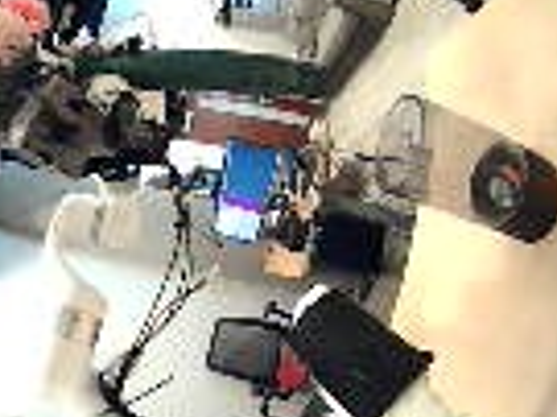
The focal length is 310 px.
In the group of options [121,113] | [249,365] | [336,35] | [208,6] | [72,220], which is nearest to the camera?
[121,113]

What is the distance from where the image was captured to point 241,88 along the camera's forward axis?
29.1 centimetres

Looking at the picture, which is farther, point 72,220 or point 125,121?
point 72,220

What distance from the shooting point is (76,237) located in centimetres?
43.4

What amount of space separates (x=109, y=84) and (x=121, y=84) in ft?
0.040

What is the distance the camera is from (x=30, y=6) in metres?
0.238

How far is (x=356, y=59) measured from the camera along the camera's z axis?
3.284 m

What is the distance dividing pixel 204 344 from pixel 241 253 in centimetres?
91.9

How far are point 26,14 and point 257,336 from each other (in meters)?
2.236

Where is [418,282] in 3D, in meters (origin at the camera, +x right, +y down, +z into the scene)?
(0.307, 0.147, 0.671)

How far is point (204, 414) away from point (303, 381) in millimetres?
650

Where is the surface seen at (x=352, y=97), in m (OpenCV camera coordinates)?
(0.829, -1.157, 3.380)

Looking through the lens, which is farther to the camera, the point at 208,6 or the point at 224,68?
the point at 208,6

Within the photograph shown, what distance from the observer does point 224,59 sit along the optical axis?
27.1 centimetres

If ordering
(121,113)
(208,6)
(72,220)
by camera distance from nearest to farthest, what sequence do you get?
(121,113) → (72,220) → (208,6)

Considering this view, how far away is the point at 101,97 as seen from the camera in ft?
0.837

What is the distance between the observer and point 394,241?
222.7 cm

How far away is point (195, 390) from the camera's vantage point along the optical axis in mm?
1810

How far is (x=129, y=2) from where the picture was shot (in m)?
3.616

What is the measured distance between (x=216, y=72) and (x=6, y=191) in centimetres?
270.1

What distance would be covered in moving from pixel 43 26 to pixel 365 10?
9.743ft

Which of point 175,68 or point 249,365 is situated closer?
point 175,68

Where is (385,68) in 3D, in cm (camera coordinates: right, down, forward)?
(96.9, -116.3, 264.4)
